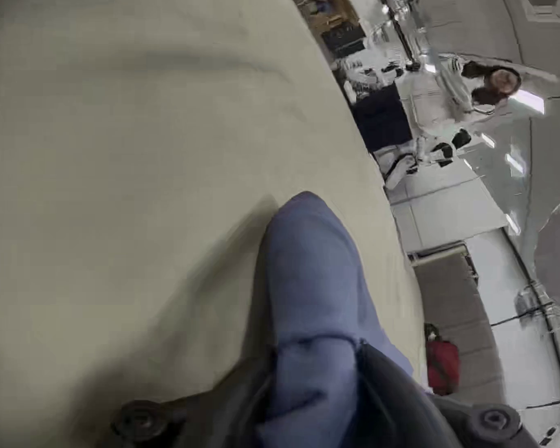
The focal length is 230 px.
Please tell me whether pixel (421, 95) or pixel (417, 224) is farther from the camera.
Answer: pixel (417, 224)
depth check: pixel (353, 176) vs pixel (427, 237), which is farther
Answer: pixel (427, 237)
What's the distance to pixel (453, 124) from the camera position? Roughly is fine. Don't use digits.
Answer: one thousand twenty-four millimetres
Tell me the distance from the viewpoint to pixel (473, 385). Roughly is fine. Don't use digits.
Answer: five hundred eighty-one millimetres
